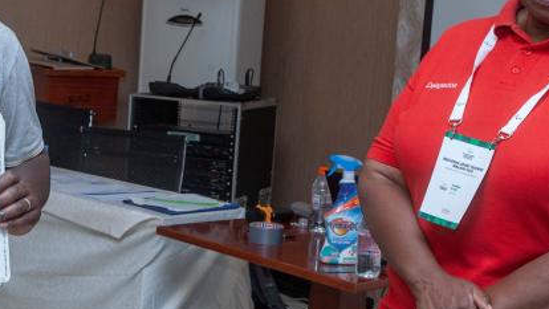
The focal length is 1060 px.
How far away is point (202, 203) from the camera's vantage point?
3.65m

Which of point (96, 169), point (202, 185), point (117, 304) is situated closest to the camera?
point (117, 304)

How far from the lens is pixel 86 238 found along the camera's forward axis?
358cm

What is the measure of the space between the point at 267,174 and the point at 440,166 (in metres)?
3.97

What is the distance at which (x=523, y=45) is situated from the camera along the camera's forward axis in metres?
1.80

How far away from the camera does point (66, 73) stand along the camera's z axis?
5.39m

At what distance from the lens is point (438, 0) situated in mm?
4970

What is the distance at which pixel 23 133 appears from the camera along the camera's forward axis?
1.70 meters

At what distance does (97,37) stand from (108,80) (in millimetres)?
672

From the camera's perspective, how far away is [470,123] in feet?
5.79

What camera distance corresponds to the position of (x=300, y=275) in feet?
9.53

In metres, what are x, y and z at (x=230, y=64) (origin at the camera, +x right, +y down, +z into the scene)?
(-0.23, -0.47, 5.56)

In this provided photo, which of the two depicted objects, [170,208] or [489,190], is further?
[170,208]

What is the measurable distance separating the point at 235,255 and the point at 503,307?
147 centimetres

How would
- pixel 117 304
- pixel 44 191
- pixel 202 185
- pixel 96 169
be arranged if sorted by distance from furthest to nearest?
pixel 202 185 → pixel 96 169 → pixel 117 304 → pixel 44 191

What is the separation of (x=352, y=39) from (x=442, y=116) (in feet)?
12.9

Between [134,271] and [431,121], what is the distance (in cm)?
184

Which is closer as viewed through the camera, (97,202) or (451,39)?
(451,39)

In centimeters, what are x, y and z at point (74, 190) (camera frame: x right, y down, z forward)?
(-71, 13, 374)

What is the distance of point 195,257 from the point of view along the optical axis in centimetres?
359

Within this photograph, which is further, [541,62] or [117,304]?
[117,304]

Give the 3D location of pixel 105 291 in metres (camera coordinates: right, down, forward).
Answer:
(-0.56, 0.45, 3.51)

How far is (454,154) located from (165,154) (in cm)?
242
